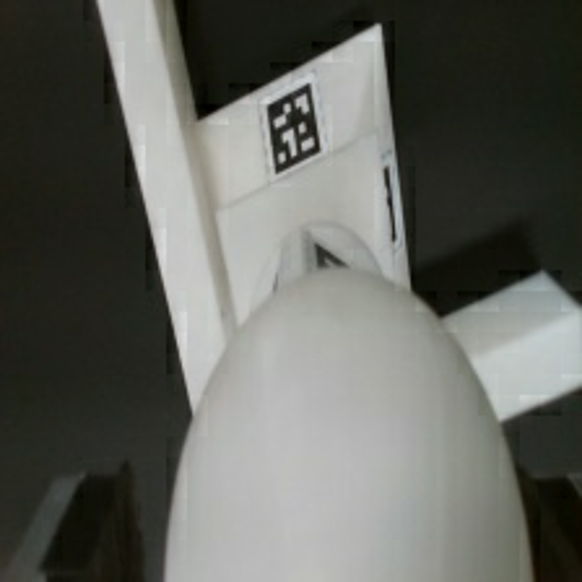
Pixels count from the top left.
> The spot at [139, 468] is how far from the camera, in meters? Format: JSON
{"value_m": 0.225}
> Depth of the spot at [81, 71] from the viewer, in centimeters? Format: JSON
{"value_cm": 18.8}
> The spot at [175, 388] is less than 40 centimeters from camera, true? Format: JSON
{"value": true}
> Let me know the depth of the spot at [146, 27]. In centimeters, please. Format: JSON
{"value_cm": 15.5}
